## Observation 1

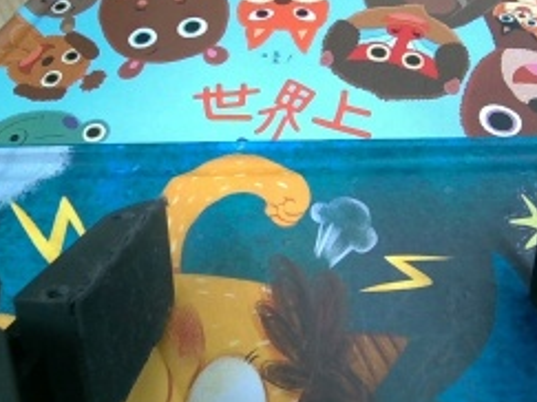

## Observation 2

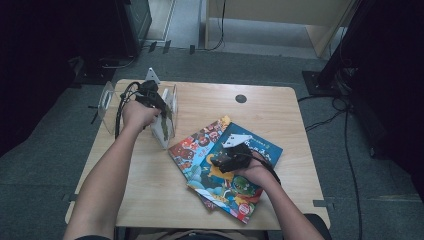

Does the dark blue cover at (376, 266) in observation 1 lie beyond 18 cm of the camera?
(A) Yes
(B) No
(B) No
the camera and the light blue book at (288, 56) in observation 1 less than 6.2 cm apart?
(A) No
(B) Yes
(A) No
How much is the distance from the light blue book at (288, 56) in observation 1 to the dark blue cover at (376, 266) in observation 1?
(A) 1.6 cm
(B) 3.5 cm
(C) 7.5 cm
(C) 7.5 cm
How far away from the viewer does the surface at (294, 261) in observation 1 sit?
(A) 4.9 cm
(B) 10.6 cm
(B) 10.6 cm
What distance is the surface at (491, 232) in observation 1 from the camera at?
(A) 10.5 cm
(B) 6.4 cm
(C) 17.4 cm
(A) 10.5 cm
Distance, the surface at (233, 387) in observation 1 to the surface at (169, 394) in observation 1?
1.2 cm.
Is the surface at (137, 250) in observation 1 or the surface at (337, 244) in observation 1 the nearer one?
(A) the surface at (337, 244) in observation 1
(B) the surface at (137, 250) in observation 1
(B) the surface at (137, 250) in observation 1
